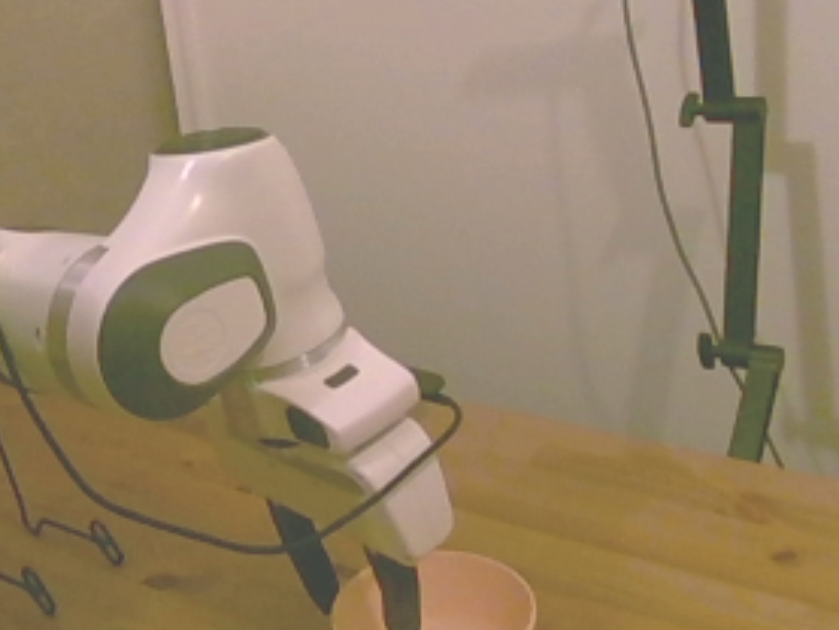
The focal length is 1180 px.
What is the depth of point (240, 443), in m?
0.775
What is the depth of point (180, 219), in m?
0.627
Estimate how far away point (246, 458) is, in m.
0.777
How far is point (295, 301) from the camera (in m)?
0.669
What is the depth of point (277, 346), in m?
0.670
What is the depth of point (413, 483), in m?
0.655
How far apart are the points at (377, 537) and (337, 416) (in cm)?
8.7
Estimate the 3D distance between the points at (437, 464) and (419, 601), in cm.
11.7
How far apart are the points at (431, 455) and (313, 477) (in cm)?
8.4
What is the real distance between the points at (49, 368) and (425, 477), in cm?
21.7
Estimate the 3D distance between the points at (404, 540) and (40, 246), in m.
0.262
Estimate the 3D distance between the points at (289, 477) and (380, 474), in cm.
10.7
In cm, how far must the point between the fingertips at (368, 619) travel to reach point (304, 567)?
5.3
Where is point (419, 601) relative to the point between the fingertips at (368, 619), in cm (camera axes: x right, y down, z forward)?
2.7, -2.9, -4.8
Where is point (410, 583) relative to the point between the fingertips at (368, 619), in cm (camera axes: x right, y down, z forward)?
2.1, -4.3, -5.9
